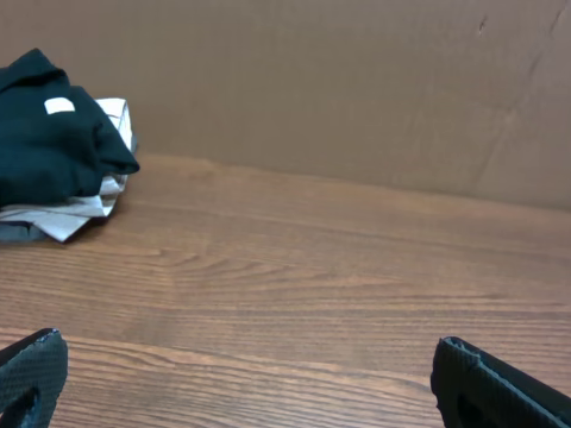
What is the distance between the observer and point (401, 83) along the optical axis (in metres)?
0.563

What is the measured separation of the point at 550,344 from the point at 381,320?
162 mm

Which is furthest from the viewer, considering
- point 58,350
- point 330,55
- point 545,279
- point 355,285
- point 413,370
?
point 330,55

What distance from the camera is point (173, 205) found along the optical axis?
1.539 ft

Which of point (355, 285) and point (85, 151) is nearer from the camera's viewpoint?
point (85, 151)

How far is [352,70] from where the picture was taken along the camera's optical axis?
548 millimetres

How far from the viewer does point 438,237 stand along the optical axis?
0.524m

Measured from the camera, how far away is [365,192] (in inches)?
24.00

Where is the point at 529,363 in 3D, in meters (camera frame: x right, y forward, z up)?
(0.211, 0.352, -0.130)

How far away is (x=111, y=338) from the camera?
28.4 centimetres

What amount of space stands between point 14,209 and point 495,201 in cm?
68.3

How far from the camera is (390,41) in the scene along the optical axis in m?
0.530

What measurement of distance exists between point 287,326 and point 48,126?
0.284m

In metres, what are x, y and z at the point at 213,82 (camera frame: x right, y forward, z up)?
(-0.104, 0.544, 0.187)

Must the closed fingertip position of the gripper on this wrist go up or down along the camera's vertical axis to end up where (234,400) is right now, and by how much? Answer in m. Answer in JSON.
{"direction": "down", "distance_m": 0.094}

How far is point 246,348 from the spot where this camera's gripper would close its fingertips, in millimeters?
222

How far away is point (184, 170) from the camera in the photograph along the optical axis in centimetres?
55.8

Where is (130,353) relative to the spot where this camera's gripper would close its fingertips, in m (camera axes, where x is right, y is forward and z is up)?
(-0.106, 0.182, -0.070)

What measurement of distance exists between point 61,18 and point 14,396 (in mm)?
566

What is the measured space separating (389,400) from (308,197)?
312 mm

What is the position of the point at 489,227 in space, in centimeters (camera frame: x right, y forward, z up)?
(29.0, 57.8, -2.0)

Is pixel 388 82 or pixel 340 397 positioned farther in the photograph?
pixel 388 82

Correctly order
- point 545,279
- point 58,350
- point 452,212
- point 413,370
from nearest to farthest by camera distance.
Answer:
point 58,350, point 413,370, point 545,279, point 452,212

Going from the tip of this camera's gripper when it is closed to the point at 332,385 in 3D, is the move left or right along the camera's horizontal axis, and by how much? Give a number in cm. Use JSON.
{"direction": "right", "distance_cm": 4.3}

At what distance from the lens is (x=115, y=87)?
539 millimetres

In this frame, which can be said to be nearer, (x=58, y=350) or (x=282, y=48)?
(x=58, y=350)
